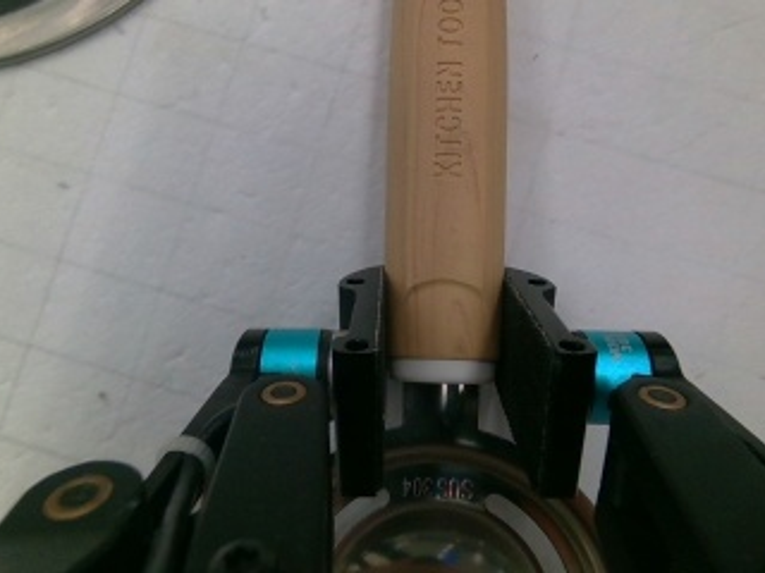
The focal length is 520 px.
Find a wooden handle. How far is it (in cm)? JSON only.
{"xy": [445, 82], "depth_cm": 8.5}
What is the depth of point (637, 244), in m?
0.114
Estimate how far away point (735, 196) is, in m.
0.115
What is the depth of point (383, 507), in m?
0.076
